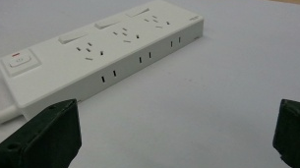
From where this photo was taken, how far away is the power strip near (100, 57)?
Answer:
Approx. 20.1 cm.
What does the power strip near (100, 57) measure lengthwise?
Answer:
Approx. 20.7 cm.
